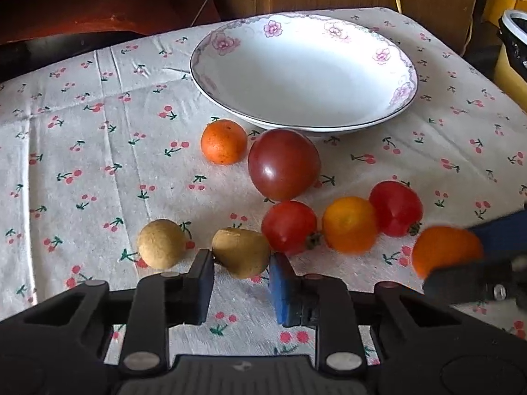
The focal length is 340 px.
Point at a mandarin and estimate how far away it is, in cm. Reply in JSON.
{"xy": [223, 141], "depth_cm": 21.3}
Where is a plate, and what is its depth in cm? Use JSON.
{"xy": [304, 75], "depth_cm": 28.6}
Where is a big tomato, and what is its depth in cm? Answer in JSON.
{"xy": [283, 163], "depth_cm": 18.4}
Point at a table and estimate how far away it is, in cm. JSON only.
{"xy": [8, 159], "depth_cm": 23.0}
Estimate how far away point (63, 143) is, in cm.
24.2
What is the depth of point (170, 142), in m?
0.242
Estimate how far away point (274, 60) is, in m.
0.302
